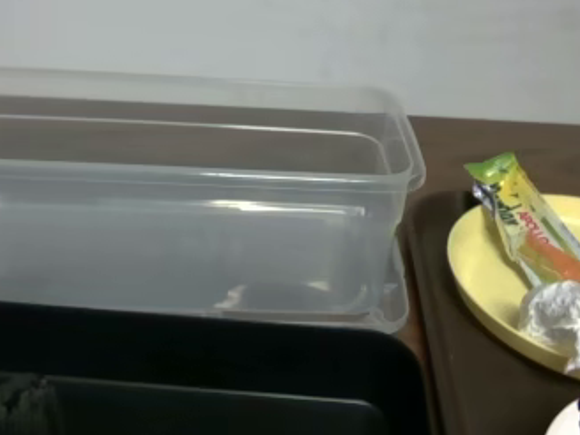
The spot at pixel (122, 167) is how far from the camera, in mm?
About 288 millimetres.
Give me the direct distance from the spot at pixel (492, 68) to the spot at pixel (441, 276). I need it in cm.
roughly 30.1 centimetres
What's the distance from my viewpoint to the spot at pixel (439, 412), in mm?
Estimated at 289 millimetres.
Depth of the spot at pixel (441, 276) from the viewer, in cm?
37.8 centimetres.
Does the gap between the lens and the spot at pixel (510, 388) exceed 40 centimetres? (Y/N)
N
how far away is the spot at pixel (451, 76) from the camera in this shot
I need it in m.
Close to 0.587 metres.
